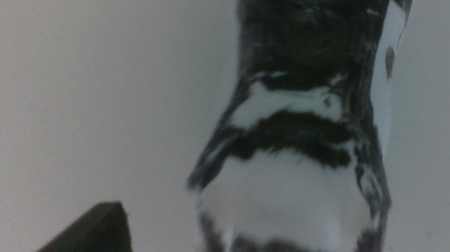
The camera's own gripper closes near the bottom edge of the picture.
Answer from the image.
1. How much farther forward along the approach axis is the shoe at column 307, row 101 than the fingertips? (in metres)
0.036 metres.
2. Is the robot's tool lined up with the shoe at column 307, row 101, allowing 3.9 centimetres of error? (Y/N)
Y.
